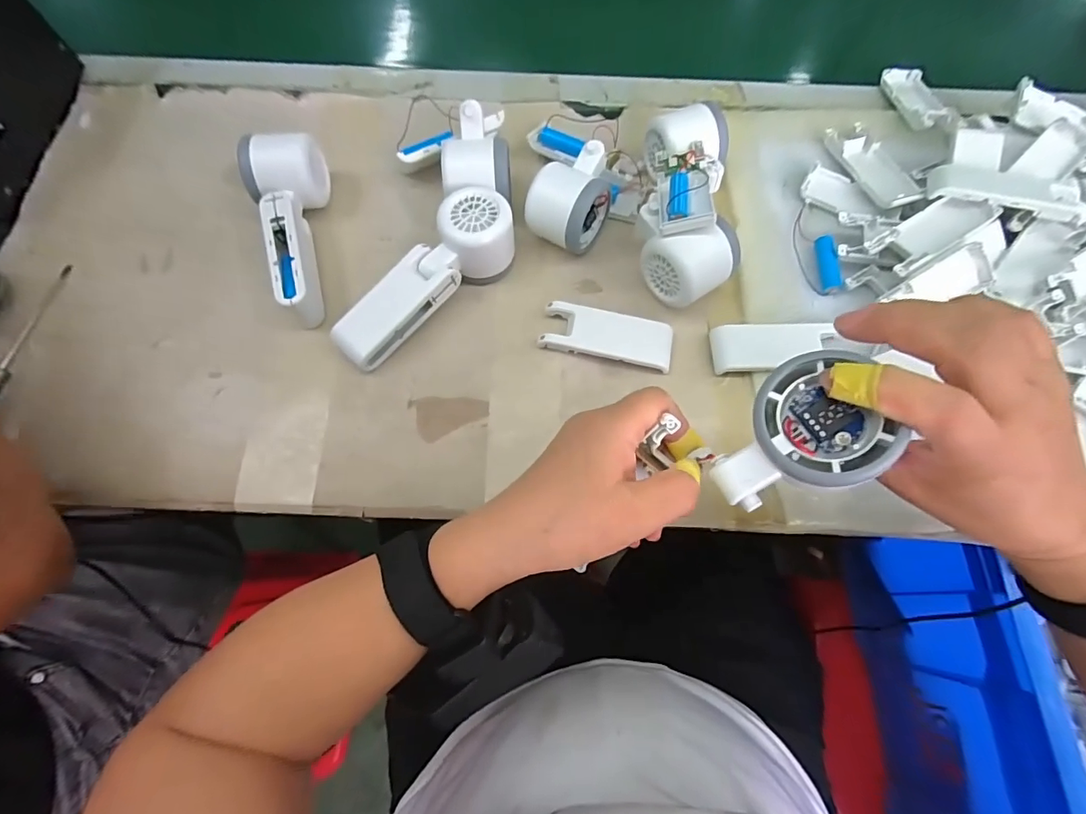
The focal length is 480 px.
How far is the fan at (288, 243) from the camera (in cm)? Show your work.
Edges: (263, 133), (317, 327)
True span ≈ 16.0 cm
Apparent span = √((317 - 263)² + (327 - 133)²) = 201 px
Distance from the camera = focal length · true span / apparent span = 480 · 16.0 / 201 = 38.2 cm
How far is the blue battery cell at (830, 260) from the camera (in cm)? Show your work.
Edges: (823, 235), (833, 292)
True span ≈ 4.9 cm
Apparent span = √((833 - 823)² + (292 - 235)²) = 58 px
Distance from the camera = focal length · true span / apparent span = 480 · 4.9 / 58 = 40.6 cm
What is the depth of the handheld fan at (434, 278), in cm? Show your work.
Edges: (507, 198), (358, 368)
True span ≈ 17.5 cm
Apparent span = √((507 - 358)² + (368 - 198)²) = 226 px
Distance from the camera = focal length · true span / apparent span = 480 · 17.5 / 226 = 37.2 cm
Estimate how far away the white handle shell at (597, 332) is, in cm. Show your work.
Edges: (540, 336), (670, 362)
True span ≈ 10.5 cm
Apparent span = √((670 - 540)² + (362 - 336)²) = 133 px
Distance from the camera = focal length · true span / apparent span = 480 · 10.5 / 133 = 37.9 cm
